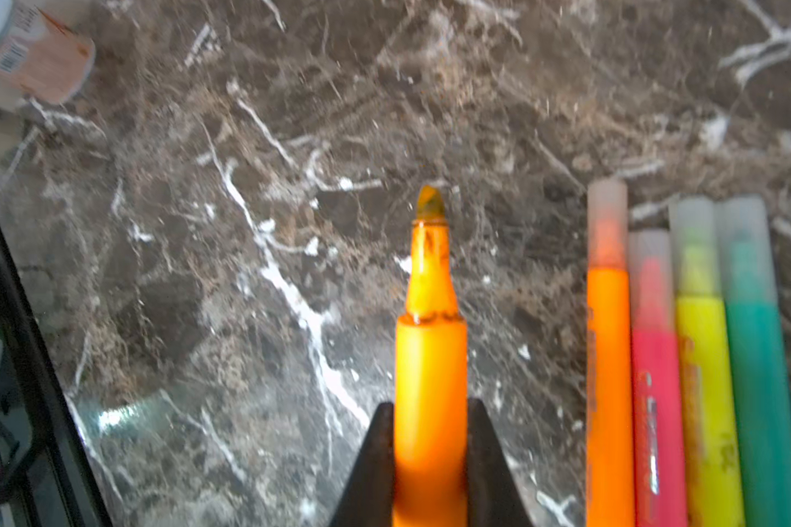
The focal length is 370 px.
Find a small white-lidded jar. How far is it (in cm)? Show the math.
Pixel: (27, 51)
Edge pixels: (12, 84), (46, 13)
Span in the image = √((46 - 12)² + (84 - 13)²) = 79 px
Real span ≈ 6.8 cm
Distance from the camera = focal length · real span / span in the image = 370 · 6.8 / 79 = 31.8 cm
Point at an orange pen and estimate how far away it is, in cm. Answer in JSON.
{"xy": [430, 320], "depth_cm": 7.4}
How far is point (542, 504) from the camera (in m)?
0.145
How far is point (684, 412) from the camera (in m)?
0.129
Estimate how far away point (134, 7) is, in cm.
37.0
